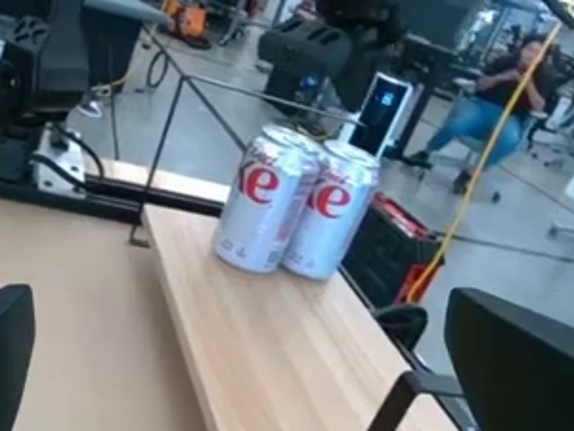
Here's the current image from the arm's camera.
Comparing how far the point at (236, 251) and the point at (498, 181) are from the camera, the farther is the point at (498, 181).
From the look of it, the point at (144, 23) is 46 in from the camera.
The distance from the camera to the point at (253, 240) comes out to 22 in.
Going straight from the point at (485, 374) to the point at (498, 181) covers 206 in.
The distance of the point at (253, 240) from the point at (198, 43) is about 166 in.
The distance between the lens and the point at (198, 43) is 178 in.
